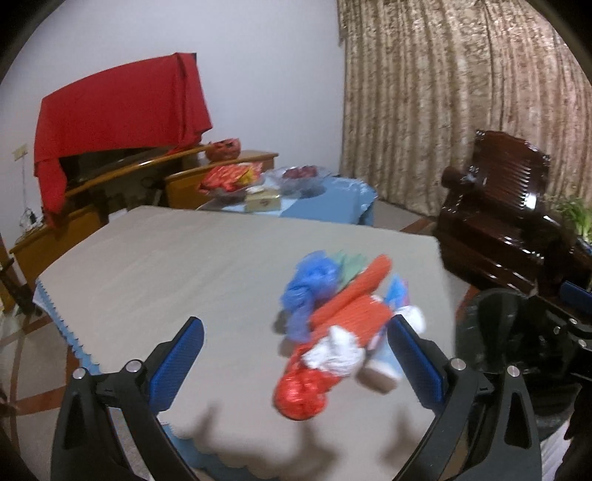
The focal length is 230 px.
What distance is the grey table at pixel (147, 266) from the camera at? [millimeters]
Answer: Looks like 480 mm.
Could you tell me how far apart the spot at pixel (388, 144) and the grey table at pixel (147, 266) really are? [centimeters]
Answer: Somewhere around 232.4 cm.
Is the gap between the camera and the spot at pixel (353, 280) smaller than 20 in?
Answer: Yes.
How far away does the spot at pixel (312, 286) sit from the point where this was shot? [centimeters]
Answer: Maybe 28.9 cm.
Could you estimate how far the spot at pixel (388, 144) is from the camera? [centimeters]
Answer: Estimated at 201.1 cm.
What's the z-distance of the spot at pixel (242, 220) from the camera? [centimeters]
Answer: That's 69.1 cm.
